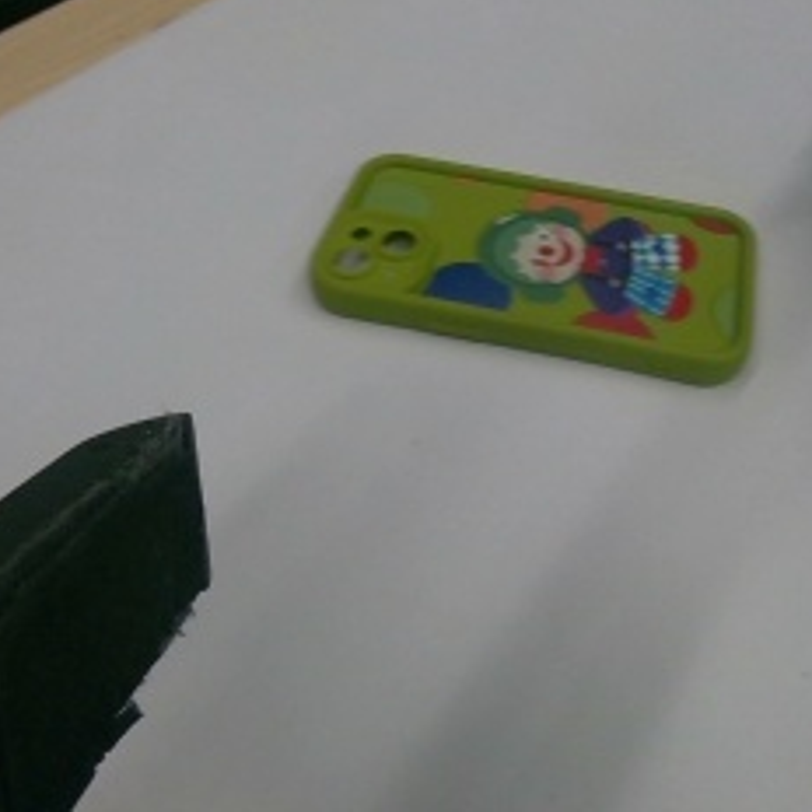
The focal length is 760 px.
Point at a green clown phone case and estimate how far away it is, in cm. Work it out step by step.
Position in the image: (488, 257)
Edge pixels: (330, 223), (749, 304)
Span in pixels = √((749 - 330)² + (304 - 223)²) = 427 px
Physical span ≈ 14.7 cm
Depth = focal length × physical span / span in pixels = 760 × 14.7 / 427 = 26.2 cm
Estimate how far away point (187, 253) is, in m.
0.273
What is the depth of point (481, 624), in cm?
19.8
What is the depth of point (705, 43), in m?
0.368
